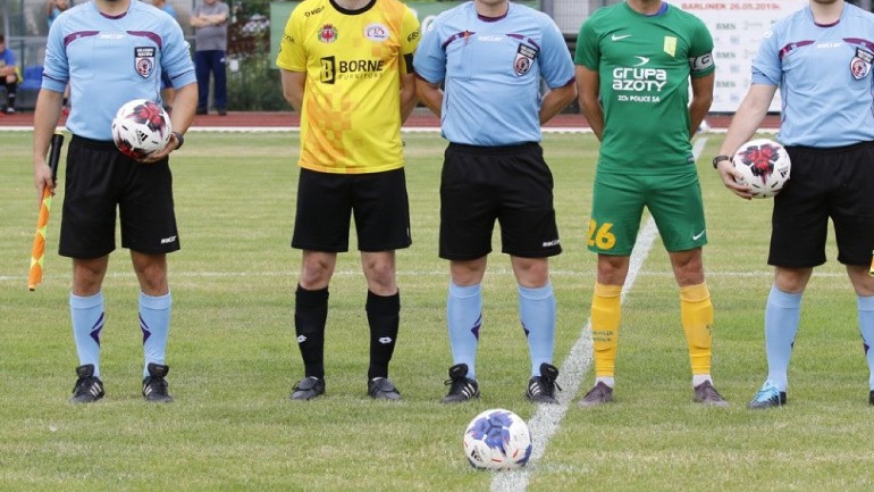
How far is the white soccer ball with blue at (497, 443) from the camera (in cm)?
1043.7
